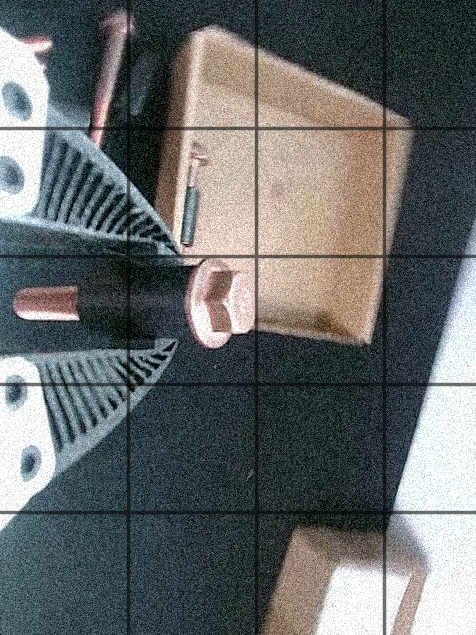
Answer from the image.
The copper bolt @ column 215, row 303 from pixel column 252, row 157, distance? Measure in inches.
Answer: Approximately 9.2 in.
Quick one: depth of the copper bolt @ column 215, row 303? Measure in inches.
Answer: Approximately 4.2 in.
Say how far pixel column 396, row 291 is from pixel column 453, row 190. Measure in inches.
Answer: Approximately 4.6 in.
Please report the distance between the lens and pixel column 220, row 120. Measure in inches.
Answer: Approximately 11.8 in.
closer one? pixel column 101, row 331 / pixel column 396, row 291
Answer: Pixel column 101, row 331.
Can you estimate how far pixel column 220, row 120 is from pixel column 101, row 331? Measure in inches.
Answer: Approximately 8.7 in.
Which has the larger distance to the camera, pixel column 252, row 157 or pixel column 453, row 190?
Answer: Pixel column 453, row 190.
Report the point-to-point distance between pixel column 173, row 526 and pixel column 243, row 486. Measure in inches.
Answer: Approximately 2.3 in.
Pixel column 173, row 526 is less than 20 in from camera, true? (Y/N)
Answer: Y.
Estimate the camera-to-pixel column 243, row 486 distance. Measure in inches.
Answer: Approximately 13.4 in.
